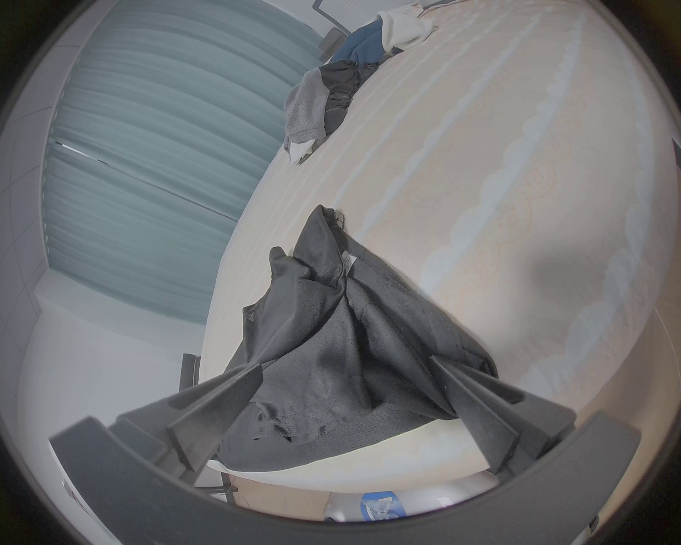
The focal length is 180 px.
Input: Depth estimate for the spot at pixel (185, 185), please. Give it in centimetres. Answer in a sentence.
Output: From where the picture was taken, the spot at pixel (185, 185) is about 113.7cm away.
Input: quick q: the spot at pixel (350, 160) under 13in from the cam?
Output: Yep
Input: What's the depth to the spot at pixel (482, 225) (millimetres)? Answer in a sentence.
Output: The spot at pixel (482, 225) appears at a camera distance of 79mm.
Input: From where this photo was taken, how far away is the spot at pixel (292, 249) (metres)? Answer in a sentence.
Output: From where the picture was taken, the spot at pixel (292, 249) is about 0.246m away.
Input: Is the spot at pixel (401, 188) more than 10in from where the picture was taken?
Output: Nope
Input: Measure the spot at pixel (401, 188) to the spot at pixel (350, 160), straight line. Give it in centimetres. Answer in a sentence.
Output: The distance separating the spot at pixel (401, 188) and the spot at pixel (350, 160) is roughly 11.5cm.
